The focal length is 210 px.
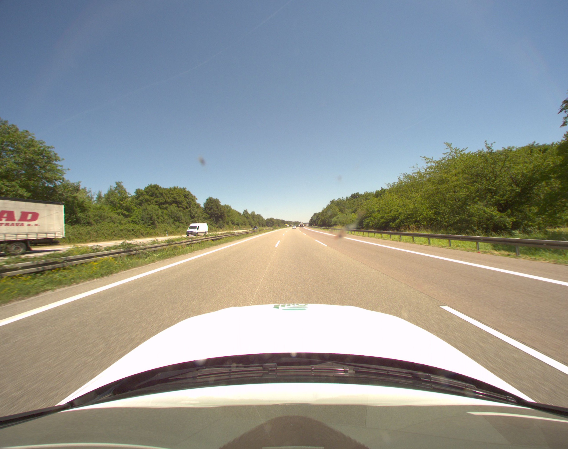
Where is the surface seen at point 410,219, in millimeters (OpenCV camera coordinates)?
(15351, -474, 26543)

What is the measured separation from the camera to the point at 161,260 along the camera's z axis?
1058 centimetres

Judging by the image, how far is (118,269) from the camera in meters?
8.06

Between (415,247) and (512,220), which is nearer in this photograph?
(415,247)

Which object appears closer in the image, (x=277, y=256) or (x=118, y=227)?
(x=277, y=256)

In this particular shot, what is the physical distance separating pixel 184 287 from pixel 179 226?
60195 mm

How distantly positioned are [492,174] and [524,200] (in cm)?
437

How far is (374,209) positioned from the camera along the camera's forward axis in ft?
138

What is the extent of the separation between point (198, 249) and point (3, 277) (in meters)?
9.85

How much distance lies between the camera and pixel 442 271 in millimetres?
6653

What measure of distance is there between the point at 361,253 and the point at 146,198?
205 ft

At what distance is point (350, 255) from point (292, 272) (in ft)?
15.8

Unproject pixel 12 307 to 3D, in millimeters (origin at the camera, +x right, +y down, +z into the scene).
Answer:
(-5629, 1694, 4343)

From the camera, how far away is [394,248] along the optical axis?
1353 cm

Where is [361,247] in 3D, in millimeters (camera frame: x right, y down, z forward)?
(4867, 1583, 14107)

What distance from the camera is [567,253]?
364 inches

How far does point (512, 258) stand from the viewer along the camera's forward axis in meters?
8.69

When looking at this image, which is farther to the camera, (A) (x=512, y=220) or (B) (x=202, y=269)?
(A) (x=512, y=220)

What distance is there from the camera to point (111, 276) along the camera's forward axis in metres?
7.32

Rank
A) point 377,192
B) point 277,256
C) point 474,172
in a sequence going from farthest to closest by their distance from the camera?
point 377,192
point 474,172
point 277,256

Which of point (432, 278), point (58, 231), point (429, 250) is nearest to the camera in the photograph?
point (432, 278)

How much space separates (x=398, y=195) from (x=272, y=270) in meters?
33.2

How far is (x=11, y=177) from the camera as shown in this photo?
25.3m
